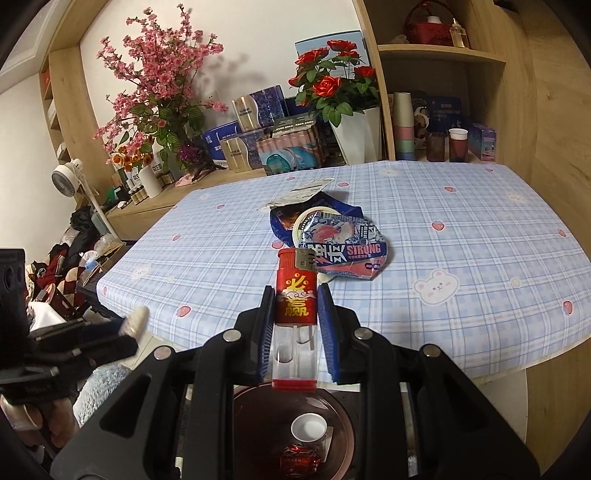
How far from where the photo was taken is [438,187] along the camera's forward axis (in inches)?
17.75

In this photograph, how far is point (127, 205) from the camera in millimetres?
1321

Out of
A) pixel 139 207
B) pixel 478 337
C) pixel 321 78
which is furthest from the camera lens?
pixel 139 207

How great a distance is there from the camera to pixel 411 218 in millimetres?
386

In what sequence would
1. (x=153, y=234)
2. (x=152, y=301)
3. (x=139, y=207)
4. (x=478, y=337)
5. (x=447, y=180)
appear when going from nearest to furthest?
(x=478, y=337)
(x=152, y=301)
(x=447, y=180)
(x=153, y=234)
(x=139, y=207)

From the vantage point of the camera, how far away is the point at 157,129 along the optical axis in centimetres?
90.1

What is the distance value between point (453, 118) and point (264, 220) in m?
0.839

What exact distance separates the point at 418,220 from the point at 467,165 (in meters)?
0.363

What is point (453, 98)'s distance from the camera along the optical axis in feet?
1.983

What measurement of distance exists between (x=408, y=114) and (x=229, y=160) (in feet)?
2.586

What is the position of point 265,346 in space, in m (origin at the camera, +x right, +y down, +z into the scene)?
(-0.012, 0.043, 0.081)

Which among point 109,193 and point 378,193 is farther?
point 109,193

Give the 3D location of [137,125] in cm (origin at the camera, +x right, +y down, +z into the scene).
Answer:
(-82.5, -57.6, 86.2)

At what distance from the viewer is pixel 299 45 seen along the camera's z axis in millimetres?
670

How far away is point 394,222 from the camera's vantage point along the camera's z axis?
392mm

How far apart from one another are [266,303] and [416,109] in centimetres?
85.3

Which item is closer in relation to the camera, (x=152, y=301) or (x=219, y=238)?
(x=152, y=301)

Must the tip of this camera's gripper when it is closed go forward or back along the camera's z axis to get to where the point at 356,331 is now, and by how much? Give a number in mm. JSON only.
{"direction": "back", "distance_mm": 48}

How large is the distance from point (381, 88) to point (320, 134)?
0.982 feet

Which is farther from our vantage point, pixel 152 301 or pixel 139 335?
pixel 152 301

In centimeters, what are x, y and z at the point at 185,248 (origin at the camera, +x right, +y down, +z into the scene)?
(-26.6, 2.8, 50.1)

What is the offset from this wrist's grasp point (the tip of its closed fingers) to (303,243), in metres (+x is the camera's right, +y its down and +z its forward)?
(0.009, -0.026, 0.187)

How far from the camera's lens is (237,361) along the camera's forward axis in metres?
0.068

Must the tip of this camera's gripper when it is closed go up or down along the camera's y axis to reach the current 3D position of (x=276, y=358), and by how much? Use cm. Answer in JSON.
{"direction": "down", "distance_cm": 2.6}

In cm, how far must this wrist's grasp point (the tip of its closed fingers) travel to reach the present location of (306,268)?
1.9

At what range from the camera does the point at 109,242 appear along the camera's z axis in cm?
110.9

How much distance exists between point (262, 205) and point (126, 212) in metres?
1.220
